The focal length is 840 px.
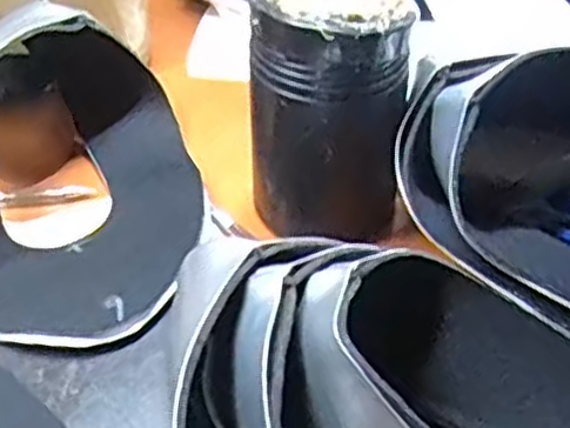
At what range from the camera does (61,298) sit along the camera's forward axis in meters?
0.47

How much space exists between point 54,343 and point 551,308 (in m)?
0.26

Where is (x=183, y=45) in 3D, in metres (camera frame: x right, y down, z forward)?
(-0.084, -0.140, 0.696)

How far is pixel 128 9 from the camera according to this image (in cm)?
62.3

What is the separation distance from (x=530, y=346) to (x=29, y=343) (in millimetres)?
251

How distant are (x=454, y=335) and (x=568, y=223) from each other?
0.15 meters

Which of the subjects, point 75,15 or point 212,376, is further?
point 75,15

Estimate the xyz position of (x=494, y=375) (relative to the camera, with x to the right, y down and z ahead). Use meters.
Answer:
(0.098, 0.076, 0.394)

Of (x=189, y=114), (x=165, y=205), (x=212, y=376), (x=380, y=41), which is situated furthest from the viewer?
(x=189, y=114)

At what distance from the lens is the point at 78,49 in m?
0.56

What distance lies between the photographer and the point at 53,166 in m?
0.58

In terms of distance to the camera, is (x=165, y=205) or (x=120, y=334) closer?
(x=120, y=334)

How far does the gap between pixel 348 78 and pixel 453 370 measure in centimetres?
16.0

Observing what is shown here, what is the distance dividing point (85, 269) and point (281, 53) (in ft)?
0.56

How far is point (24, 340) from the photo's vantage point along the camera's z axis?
43.9cm

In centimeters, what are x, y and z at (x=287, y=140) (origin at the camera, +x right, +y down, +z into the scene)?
(0.1, -4.2, 48.0)

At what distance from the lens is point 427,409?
0.41m

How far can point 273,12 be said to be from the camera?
0.44 meters

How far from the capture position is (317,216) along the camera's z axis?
51.4 cm

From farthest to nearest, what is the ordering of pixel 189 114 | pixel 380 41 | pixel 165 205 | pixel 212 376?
1. pixel 189 114
2. pixel 165 205
3. pixel 380 41
4. pixel 212 376

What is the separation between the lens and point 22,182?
58.4 cm

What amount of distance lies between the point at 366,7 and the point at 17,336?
0.25 metres

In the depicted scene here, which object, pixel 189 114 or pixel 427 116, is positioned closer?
pixel 427 116
